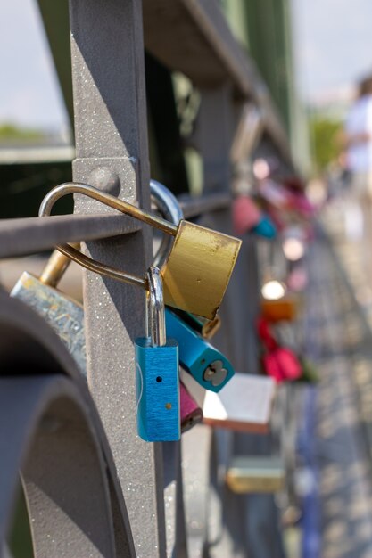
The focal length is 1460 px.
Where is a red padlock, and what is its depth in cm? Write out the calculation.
Position in the image: (277, 356)
Edges: (258, 321), (292, 380)
Size in the image = √((292 - 258)² + (380 - 321)²) = 68 px
Actual size ≈ 6.1 cm
Depth = focal length × actual size / size in the image = 1460 × 6.1 / 68 = 131.0 cm
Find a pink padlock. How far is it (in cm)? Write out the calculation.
Position in the image: (188, 409)
Edges: (181, 381), (192, 427)
Size in the image = √((192 - 181)² + (427 - 381)²) = 47 px
Actual size ≈ 2.3 cm
Depth = focal length × actual size / size in the image = 1460 × 2.3 / 47 = 71.4 cm
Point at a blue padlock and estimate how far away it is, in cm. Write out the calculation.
Position in the image: (156, 372)
Edges: (152, 266), (160, 441)
Size in the image = √((160 - 152)² + (441 - 266)²) = 175 px
Actual size ≈ 7.3 cm
Depth = focal length × actual size / size in the image = 1460 × 7.3 / 175 = 60.9 cm
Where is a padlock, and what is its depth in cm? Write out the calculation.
Position in the image: (184, 261)
Edges: (46, 195), (227, 284)
Size in the image = √((227 - 46)² + (284 - 195)²) = 202 px
Actual size ≈ 8.5 cm
Depth = focal length × actual size / size in the image = 1460 × 8.5 / 202 = 61.4 cm
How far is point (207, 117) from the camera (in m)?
1.147
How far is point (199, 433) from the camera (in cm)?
95.6
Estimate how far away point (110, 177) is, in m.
0.662
